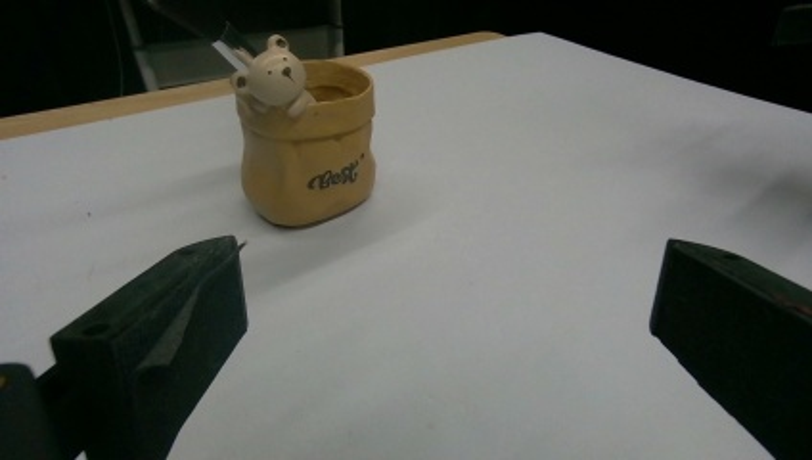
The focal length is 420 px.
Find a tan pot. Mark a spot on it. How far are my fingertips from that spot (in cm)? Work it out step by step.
Where the fingertips would meet: pixel (442, 258), depth ≈ 11.4 cm
Tan pot: pixel (309, 161), depth ≈ 22.8 cm
Forward = object depth - fingertip depth = 22.8 - 11.4 = 11.4 cm
Right of the fingertips ≈ -6.3 cm
Down from the fingertips ≈ -4.5 cm
Straight-line distance = √(forward² + right² + down²) = √(11.4² + (-6.3)² + (-4.5)²) = 13.8 cm
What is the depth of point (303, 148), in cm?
22.3
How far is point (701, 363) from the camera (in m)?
0.077
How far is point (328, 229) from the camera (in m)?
0.257
